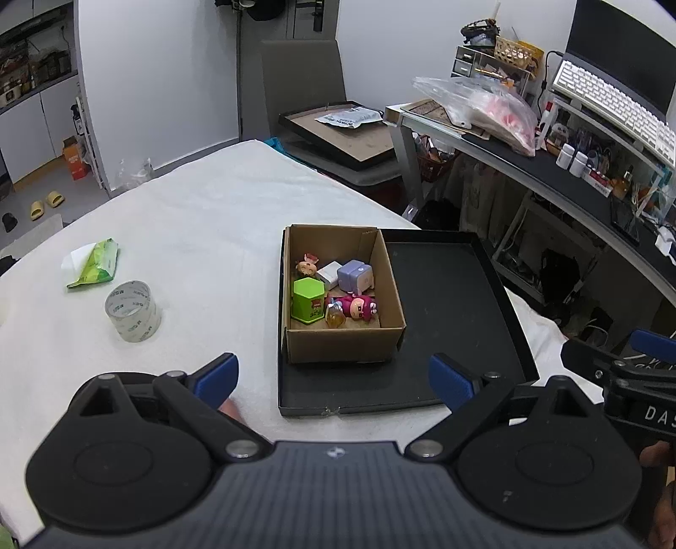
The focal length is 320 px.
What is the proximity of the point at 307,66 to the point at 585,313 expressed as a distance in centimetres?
127.8

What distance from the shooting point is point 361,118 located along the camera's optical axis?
101.2 centimetres

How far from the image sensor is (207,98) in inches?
58.72

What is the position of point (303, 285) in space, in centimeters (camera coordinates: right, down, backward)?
(-4.6, 0.5, -47.0)

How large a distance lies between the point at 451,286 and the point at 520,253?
1.723 ft

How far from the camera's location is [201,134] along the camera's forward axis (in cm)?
161.4

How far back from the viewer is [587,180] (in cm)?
52.8

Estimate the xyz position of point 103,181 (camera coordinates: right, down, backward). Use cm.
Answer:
(-132.9, -57.6, -137.8)

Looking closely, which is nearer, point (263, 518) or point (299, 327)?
point (263, 518)

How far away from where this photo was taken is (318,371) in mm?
437

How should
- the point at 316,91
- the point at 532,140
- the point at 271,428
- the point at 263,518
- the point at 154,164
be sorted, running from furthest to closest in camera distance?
the point at 154,164 → the point at 316,91 → the point at 532,140 → the point at 271,428 → the point at 263,518

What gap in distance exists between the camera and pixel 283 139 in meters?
1.01

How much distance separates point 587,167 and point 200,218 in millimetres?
908

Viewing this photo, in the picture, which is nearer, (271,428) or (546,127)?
(271,428)

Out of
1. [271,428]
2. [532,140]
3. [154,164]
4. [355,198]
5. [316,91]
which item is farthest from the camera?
[154,164]

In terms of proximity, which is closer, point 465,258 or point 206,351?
point 206,351

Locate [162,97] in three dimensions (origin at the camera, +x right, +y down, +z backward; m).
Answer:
(-0.927, -0.995, -1.289)

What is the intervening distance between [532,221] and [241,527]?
1.16 metres

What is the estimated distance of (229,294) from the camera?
0.51 metres

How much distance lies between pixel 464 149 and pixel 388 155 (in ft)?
1.42

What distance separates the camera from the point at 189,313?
18.80 inches

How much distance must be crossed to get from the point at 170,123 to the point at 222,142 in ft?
1.30

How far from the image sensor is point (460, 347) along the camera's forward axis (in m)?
0.48
